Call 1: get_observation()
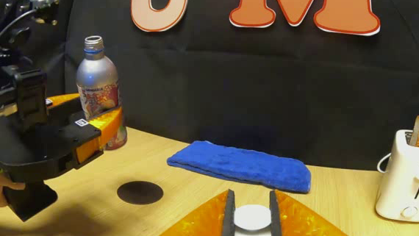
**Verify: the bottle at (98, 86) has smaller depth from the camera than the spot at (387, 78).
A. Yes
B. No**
A

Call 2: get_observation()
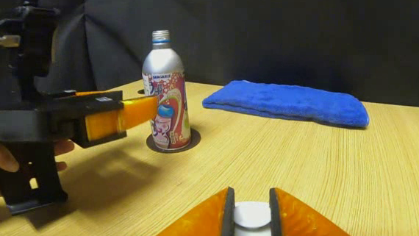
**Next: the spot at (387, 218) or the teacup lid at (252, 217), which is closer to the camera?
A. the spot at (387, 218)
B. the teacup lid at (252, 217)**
B

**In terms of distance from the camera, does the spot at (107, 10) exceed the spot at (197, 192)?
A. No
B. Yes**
B

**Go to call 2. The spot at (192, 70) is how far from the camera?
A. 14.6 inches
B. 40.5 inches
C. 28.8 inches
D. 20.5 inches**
C

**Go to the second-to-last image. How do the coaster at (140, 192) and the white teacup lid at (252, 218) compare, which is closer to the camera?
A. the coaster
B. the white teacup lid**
B

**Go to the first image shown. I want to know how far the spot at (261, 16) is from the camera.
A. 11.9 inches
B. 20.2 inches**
B

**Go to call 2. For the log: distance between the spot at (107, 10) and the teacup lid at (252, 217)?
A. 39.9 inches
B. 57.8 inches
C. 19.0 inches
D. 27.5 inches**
A

